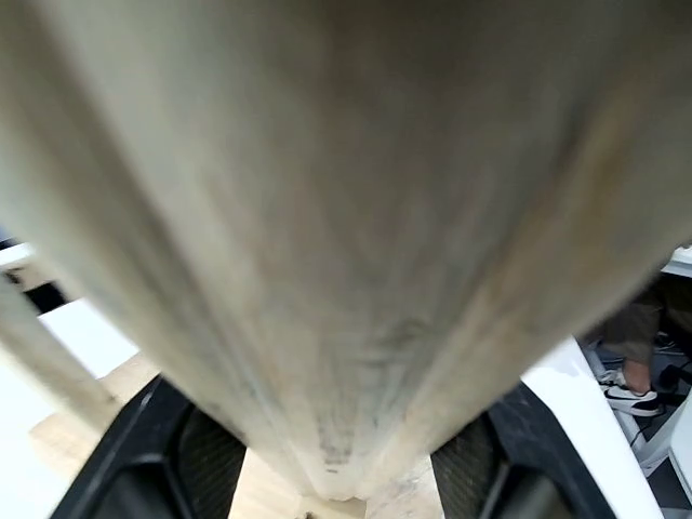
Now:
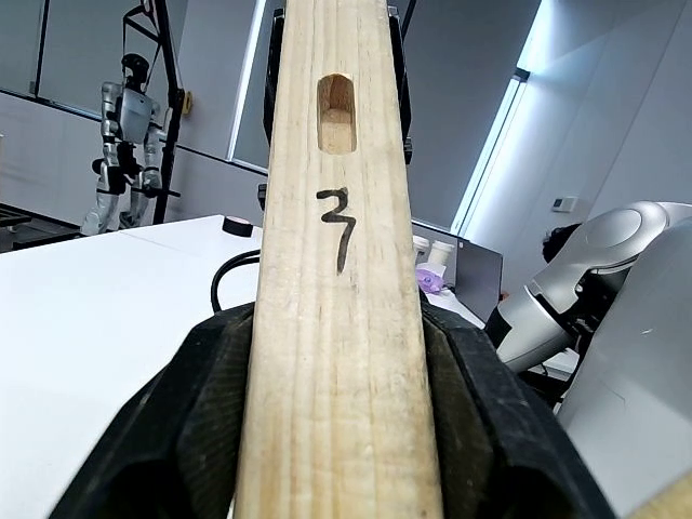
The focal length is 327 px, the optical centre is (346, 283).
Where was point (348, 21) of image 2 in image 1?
out of view
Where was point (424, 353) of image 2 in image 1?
moved
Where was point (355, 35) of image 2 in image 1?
out of view
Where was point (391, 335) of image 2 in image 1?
moved
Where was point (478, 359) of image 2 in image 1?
on the gripper
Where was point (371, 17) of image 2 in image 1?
out of view
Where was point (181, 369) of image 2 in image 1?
on the gripper
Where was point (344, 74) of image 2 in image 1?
out of view
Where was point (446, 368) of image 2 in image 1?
on the gripper
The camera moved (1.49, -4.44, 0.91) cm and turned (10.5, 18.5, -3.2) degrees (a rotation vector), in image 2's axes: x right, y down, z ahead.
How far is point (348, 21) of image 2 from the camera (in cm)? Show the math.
Same point in image 1: out of view, so can't triangulate
Estimated depth ≈ 12.2 cm
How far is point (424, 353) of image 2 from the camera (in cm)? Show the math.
Same point in image 1: it moved, so can't triangulate
Estimated depth ≈ 7.5 cm
